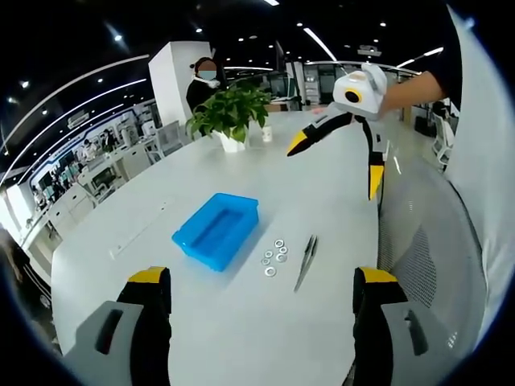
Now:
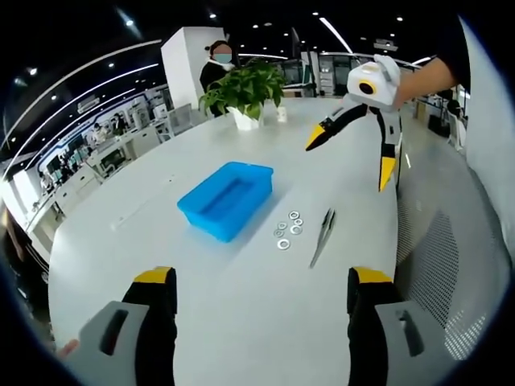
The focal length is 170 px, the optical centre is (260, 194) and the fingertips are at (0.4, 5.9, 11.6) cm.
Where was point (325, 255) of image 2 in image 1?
[308, 280]
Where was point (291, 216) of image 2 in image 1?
[277, 245]
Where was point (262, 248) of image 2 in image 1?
[251, 276]
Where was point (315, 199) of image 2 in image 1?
[301, 224]
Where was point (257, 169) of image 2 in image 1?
[244, 200]
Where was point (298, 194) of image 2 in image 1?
[283, 220]
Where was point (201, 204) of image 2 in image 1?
[194, 236]
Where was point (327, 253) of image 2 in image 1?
[310, 278]
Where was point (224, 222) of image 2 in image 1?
[216, 254]
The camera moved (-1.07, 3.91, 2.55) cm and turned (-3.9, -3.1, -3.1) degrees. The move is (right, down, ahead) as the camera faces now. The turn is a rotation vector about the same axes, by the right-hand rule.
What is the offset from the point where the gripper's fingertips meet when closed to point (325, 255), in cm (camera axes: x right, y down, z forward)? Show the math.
In image 1: (308, 280)
Lens distortion: too large to triangulate
Estimated depth ≈ 22.2 cm
Right of the camera ≈ 9.5 cm
Down from the camera ≈ 8.9 cm
From the fingertips = (right, down, depth) − fingertips = (9.5, 8.9, 22.2) − (0.4, 5.9, 11.6) = (9.1, 3.0, 10.6) cm
Between the fingers? no
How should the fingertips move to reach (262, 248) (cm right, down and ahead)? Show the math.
In image 1: (251, 276)
Lens distortion: too large to triangulate
Estimated depth ≈ 25.3 cm
Right of the camera ≈ 0.3 cm
Down from the camera ≈ 8.3 cm
From the fingertips = (right, down, depth) − fingertips = (0.3, 8.3, 25.3) − (0.4, 5.9, 11.6) = (-0.1, 2.4, 13.7) cm
Between the fingers? no
